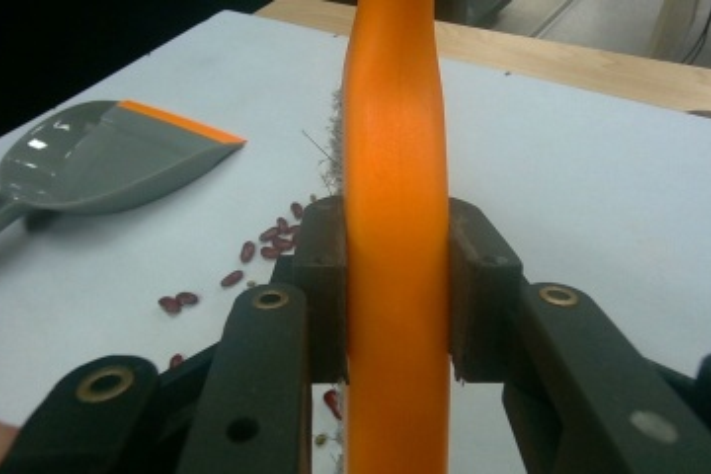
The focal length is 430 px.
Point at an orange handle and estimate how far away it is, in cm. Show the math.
Pixel: (394, 113)
Edges: (348, 237), (447, 236)
Size in the image = √((447 − 348)² + (237 − 236)²) = 99 px
Real size ≈ 1.8 cm
Distance = focal length × real size ÷ size in the image = 430 × 1.8 ÷ 99 = 7.8 cm
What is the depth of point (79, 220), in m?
0.33
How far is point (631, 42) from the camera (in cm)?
158.2
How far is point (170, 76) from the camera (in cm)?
47.0
